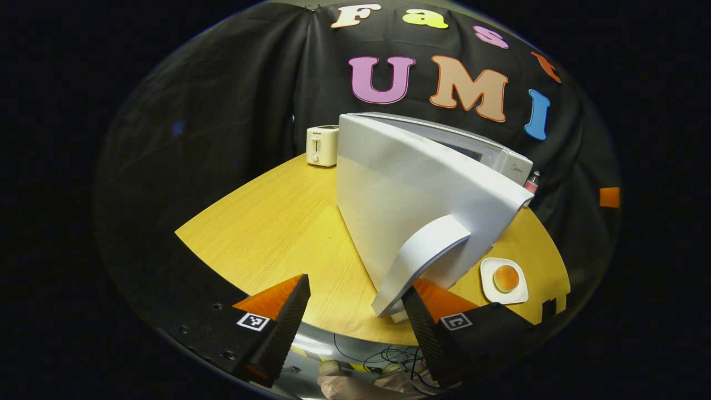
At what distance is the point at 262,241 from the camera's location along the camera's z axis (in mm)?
319

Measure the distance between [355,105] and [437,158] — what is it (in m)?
0.786

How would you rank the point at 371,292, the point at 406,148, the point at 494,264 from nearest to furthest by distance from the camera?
the point at 406,148 < the point at 371,292 < the point at 494,264

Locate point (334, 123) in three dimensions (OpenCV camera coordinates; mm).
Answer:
(-107, -457, 801)

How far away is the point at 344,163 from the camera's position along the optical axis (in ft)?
1.037

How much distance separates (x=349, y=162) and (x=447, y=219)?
0.699 ft

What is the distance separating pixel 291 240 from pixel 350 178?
0.182 m

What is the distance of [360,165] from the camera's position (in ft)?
0.794

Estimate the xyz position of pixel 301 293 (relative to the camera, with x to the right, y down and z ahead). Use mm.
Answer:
(-42, 79, 118)

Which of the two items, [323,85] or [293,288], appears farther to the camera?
[323,85]

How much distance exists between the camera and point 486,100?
44.1 cm

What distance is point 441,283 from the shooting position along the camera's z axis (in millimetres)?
115

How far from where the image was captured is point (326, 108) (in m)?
0.765

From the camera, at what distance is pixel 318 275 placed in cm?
26.9

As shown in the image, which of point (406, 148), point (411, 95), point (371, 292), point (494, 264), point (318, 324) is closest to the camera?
point (406, 148)

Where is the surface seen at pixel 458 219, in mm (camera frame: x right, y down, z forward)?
(66, 11, 100)

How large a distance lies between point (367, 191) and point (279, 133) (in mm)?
810

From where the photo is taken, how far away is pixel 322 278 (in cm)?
26.5

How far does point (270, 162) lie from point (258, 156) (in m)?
0.118

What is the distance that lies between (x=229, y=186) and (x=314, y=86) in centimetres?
68.6

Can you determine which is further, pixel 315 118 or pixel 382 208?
pixel 315 118

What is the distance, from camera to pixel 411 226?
150mm

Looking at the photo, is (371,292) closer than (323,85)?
Yes
